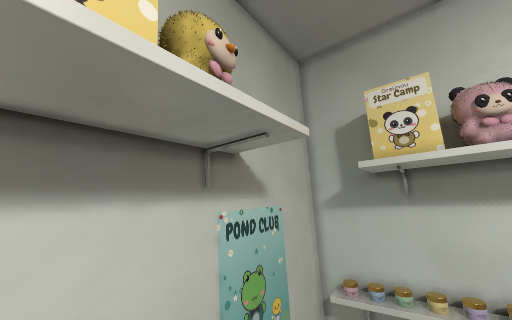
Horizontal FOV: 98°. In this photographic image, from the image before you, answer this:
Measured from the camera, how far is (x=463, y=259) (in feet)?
2.214

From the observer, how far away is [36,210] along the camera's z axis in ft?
0.932

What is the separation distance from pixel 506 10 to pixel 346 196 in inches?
29.67

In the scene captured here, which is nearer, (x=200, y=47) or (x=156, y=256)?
(x=200, y=47)

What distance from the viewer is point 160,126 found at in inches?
14.40

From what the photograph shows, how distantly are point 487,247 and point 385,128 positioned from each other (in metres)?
0.449

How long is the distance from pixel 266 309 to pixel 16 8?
716 millimetres

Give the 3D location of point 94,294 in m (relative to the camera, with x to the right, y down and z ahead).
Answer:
(-0.230, 0.192, 0.318)

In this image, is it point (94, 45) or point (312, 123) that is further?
point (312, 123)

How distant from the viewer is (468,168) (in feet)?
2.265

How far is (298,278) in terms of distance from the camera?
30.69 inches

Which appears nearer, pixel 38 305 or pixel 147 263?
pixel 38 305

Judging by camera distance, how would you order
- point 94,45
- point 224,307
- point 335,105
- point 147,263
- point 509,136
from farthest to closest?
point 335,105
point 509,136
point 224,307
point 147,263
point 94,45

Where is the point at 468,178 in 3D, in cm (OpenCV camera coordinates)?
(65.6, 5.7, 68.8)

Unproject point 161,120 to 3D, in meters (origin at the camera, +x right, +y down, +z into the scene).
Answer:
(-0.144, -0.060, 0.341)

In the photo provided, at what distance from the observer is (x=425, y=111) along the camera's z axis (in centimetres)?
62.1

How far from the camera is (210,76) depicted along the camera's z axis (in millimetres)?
260

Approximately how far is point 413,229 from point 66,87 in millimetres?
952

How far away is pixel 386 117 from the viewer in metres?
0.677

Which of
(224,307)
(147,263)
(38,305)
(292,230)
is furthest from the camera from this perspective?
(292,230)

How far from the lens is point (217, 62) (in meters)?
0.365

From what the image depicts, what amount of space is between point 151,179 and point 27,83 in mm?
222

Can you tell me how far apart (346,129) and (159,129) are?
770 millimetres
